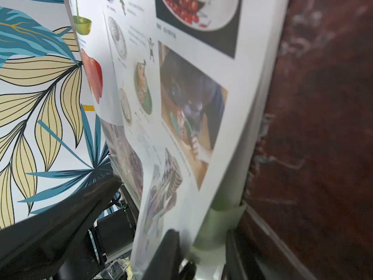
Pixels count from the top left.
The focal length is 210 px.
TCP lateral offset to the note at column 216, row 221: 5 mm to the right
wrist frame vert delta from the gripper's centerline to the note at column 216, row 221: 15 mm up
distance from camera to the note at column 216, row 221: 85 mm
